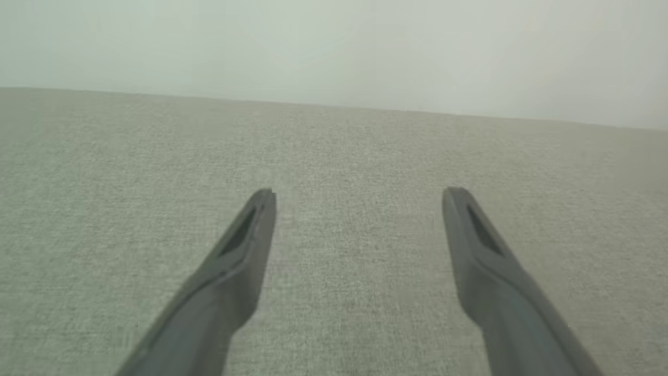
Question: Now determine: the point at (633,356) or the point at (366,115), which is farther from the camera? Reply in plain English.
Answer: The point at (366,115) is further away.

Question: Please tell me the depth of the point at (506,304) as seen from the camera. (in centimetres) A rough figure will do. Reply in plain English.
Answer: 7 cm or so.

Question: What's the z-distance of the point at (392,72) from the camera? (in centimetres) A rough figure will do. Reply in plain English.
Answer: It's about 55 cm away.

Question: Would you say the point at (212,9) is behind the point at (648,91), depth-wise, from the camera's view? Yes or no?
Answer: no

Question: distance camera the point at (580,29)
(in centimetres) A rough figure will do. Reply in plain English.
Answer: Somewhere near 53 cm.

